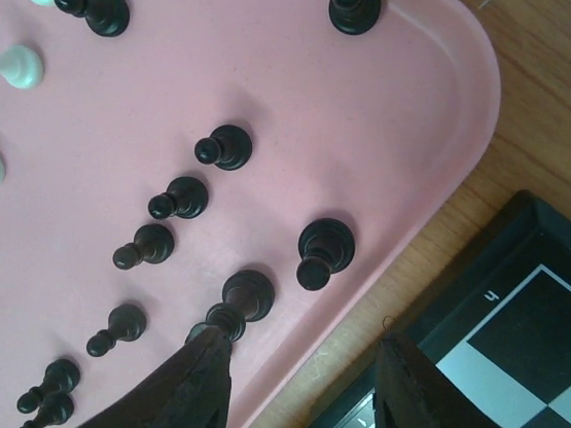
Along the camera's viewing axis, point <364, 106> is 12.8 centimetres out.
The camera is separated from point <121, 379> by 18.1 centimetres.
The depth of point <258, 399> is 16.0 centimetres.
